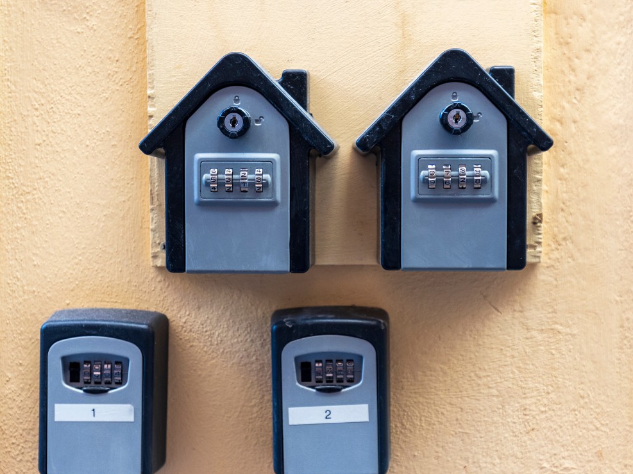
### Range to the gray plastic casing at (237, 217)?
roughly 42.6cm

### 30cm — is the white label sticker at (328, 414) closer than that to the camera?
no

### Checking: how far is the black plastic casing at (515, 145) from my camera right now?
roughly 42.7cm

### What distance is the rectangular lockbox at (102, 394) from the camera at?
roughly 46.2cm

